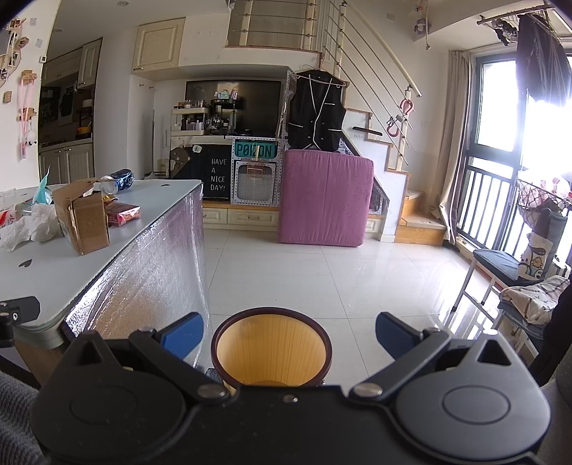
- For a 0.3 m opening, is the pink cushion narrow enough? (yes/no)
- no
